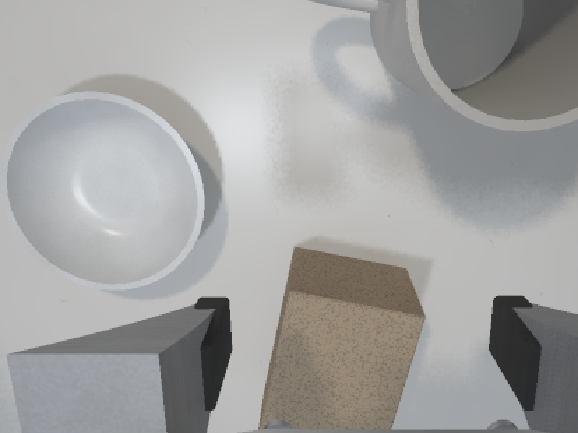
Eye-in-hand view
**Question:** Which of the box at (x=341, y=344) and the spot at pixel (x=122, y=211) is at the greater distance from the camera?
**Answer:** The spot at pixel (x=122, y=211)

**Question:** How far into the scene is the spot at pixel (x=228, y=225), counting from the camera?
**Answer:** 27.2 cm

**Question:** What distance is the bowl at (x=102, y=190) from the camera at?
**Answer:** 26.5 cm

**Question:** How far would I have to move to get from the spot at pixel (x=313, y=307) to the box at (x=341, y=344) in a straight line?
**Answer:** 2.0 cm

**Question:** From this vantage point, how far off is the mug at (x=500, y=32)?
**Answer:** 23.6 cm

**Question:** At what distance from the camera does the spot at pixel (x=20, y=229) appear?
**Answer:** 24.7 cm

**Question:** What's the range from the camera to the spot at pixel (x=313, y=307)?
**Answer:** 22.5 cm

